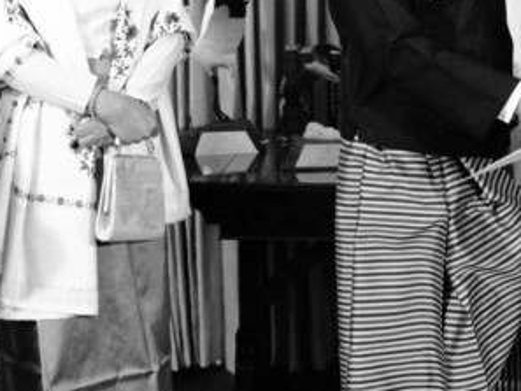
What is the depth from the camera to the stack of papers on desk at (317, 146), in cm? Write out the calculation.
Edges: (317, 122), (317, 171)
Physical span across the line of sight ≈ 11.7 cm
Span in pixels = 171 - 122 = 49 px
Focal length ≈ 1450 px
Depth = focal length * physical span / span in pixels = 1450 * 11.7 / 49 = 346.2 cm
